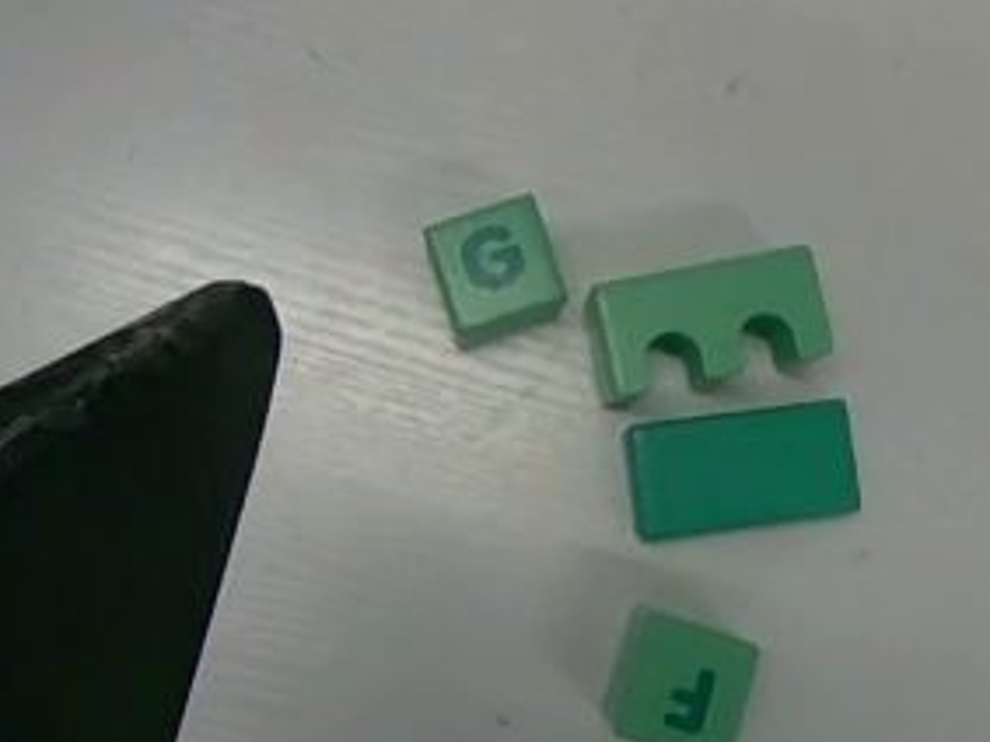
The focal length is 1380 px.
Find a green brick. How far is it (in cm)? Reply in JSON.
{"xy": [680, 687], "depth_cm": 33.1}
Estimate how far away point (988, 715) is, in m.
0.369
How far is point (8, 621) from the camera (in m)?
0.095
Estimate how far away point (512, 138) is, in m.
0.384
